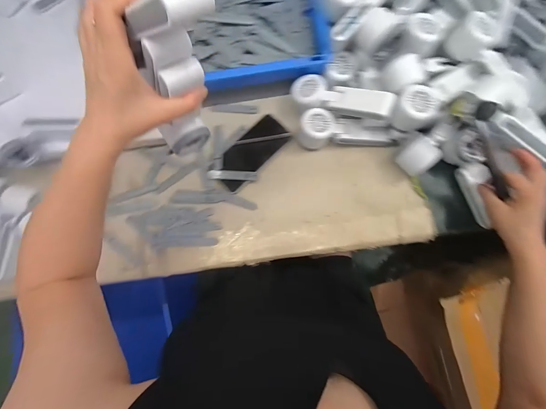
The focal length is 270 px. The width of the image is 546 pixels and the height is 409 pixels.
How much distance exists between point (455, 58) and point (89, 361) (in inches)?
25.62

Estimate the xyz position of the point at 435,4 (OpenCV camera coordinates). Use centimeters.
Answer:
(27.2, -33.5, 45.2)

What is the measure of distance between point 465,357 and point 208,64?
2.688ft

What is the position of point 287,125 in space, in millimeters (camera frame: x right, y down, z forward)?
(27, -149, 511)

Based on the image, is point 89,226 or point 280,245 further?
point 280,245

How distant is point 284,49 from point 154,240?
41.3 cm

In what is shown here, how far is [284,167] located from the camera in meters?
0.498

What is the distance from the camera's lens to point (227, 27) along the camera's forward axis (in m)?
0.466

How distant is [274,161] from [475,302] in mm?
572

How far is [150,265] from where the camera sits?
47.7 centimetres

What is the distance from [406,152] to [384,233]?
0.143 metres

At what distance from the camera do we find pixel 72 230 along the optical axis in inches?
11.46

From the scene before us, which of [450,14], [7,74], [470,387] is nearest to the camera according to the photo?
[450,14]

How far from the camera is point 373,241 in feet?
1.532

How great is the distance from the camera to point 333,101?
1.491ft

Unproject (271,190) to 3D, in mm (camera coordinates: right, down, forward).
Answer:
(-3, -26, 494)

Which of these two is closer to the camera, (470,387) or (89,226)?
(89,226)

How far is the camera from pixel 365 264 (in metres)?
1.135

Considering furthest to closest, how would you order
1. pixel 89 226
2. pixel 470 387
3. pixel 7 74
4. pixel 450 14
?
pixel 470 387 → pixel 7 74 → pixel 450 14 → pixel 89 226

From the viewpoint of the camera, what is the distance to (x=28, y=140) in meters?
0.468

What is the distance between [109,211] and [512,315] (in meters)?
0.657

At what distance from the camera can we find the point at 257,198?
492 mm

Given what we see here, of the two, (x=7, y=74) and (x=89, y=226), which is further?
(x=7, y=74)
